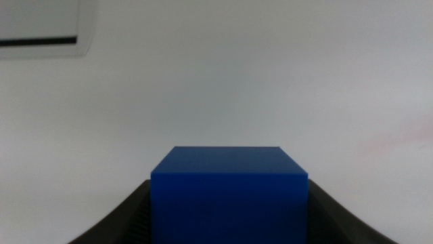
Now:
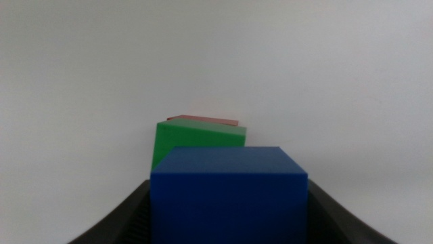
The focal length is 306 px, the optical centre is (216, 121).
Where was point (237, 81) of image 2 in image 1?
hidden
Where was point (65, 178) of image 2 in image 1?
[78, 211]
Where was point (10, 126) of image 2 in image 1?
[47, 163]
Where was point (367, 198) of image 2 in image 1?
out of view
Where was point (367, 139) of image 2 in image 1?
hidden
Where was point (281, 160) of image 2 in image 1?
on the gripper
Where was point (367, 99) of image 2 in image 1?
hidden
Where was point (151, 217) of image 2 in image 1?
on the gripper
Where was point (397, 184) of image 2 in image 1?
out of view
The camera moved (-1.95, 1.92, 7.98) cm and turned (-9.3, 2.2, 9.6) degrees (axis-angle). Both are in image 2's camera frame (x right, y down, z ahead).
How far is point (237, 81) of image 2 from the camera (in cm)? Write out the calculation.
Same point in image 1: hidden, so can't triangulate
Depth by eye ≈ 25.8 cm
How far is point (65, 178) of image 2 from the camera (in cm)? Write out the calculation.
Same point in image 1: (78, 211)
Lens distortion: small
Without the rotation = (78, 211) rotated by (9.3, -2.2, -9.6) degrees = (82, 182)
Disparity in x = 82 − 65 = 17 px
Pixels from centre = 82 − 216 = -134 px
Depth = (focal length × move right − pixels from centre × move ahead) ÷ disparity = (306 × (-1.95) − (-134) × 7.98) ÷ 17 = (-596.7 − (-1069.32)) ÷ 17 = 472.62 ÷ 17 = 27.8 cm
